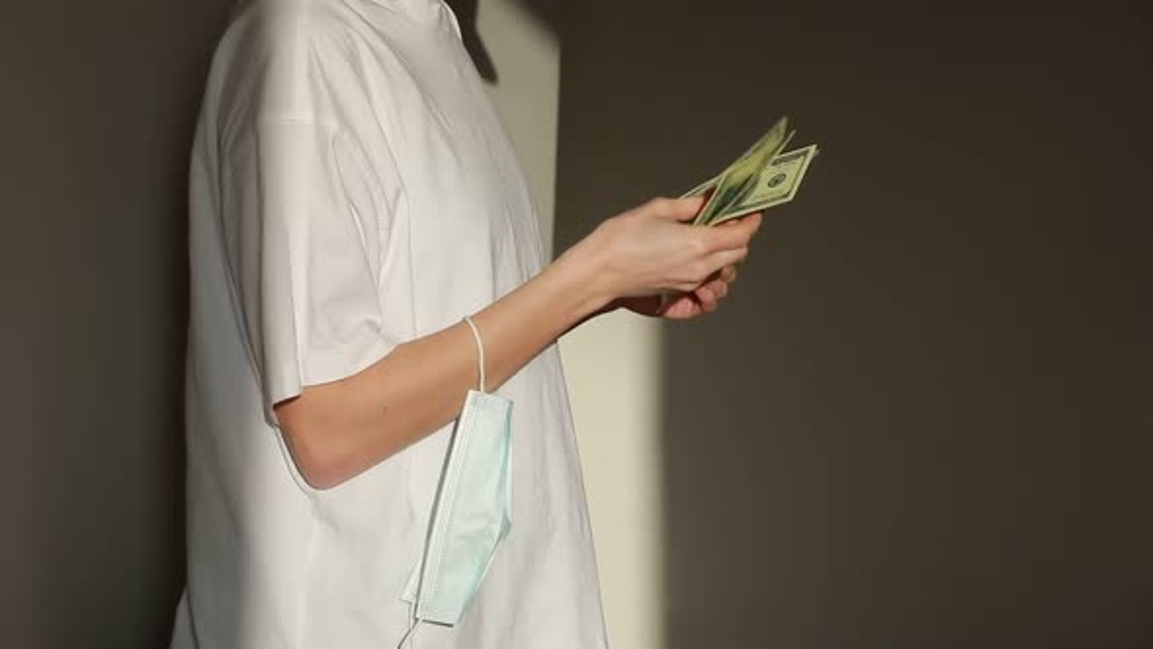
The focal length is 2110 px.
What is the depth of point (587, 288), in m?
1.507
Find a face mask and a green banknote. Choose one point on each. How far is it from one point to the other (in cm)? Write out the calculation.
Face mask: pixel (468, 509), depth ≈ 149.4 cm
Green banknote: pixel (755, 178), depth ≈ 155.6 cm
Difference in the image plane ≈ 31.6 cm
Depth difference = 155.6 - 149.4 = 6.2 cm
Distance = √(difference in the image plane² + depth difference²) = √(31.6² + 6.2²) = 32.2 cm
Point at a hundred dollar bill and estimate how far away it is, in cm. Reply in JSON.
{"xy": [772, 184], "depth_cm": 153.2}
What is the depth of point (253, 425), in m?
1.477
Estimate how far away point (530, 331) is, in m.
1.491
